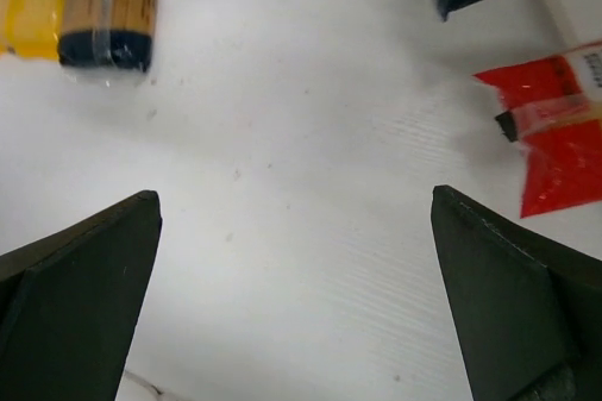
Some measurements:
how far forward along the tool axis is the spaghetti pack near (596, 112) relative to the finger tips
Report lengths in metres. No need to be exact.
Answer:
0.08 m
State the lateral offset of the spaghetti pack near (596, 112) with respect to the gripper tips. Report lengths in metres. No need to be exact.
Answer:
right: 0.15 m
